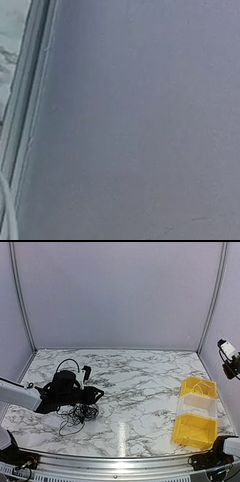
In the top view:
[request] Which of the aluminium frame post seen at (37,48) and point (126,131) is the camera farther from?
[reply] The aluminium frame post seen at (37,48).
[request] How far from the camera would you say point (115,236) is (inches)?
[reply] 11.9 inches.
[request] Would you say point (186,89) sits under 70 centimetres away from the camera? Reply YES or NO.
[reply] YES.
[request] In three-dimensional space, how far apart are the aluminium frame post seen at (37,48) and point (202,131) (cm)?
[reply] 23.9 centimetres.
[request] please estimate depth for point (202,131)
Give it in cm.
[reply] 28.0 centimetres.
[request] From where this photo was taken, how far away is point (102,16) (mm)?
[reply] 433 millimetres.
